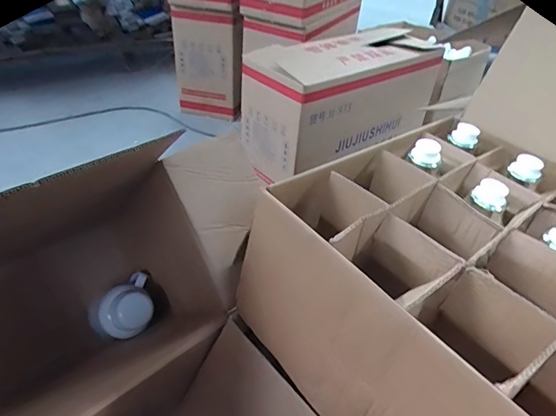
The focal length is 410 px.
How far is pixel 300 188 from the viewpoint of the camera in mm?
588

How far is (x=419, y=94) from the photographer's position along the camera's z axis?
1696mm

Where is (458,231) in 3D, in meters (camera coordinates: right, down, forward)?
(0.266, 0.035, 0.599)

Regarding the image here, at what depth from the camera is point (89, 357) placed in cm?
96.4

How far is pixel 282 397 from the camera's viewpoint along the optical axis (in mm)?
553

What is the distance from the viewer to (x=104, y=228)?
0.955 meters

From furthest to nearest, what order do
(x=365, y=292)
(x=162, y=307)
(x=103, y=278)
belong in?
(x=103, y=278)
(x=162, y=307)
(x=365, y=292)

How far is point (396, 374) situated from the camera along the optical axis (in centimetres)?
43.6

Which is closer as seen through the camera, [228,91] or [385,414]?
[385,414]

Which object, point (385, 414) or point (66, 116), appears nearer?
point (385, 414)

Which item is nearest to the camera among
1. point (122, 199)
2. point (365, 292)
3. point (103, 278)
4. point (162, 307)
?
point (365, 292)

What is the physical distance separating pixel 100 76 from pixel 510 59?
1.844 meters

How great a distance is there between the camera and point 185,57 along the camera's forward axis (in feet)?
7.612

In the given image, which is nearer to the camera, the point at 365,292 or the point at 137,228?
the point at 365,292

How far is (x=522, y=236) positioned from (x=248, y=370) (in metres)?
0.418

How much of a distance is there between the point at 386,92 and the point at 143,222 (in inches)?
40.32

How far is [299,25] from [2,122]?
60.21 inches

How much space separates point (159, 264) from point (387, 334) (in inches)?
34.06

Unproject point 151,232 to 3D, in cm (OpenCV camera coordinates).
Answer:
(-32.7, 6.3, 105.4)

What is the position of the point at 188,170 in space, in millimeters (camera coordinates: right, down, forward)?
(-154, -65, 701)

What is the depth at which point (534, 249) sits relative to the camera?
52.0 cm

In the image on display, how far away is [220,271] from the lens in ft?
2.354

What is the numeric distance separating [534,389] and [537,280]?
15.2 centimetres
